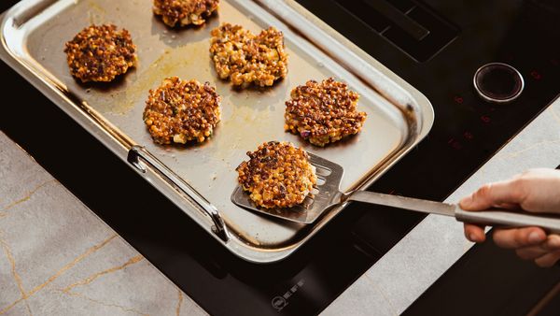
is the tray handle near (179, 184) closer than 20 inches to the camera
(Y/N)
N

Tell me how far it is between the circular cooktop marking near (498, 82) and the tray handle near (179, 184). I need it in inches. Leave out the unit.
13.5

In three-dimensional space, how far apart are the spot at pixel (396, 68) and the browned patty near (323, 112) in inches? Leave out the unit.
3.9

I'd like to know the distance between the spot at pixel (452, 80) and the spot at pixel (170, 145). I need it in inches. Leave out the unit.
11.3

